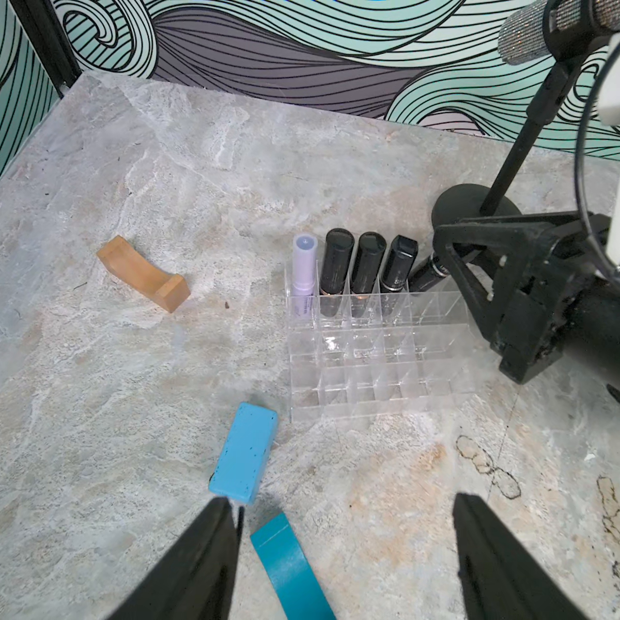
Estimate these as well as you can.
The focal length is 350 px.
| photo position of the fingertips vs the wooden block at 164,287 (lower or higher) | lower |
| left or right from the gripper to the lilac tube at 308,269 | left |
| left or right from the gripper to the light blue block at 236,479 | left |
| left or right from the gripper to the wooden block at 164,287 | left |
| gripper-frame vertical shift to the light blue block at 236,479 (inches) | 4.1 down |
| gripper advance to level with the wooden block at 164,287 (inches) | 8.2 |
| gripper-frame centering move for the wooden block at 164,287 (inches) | 6.0 left, then 1.0 down |
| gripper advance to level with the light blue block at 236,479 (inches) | 3.7 |
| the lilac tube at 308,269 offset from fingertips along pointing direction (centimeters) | 19.0 |
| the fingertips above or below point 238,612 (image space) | above |
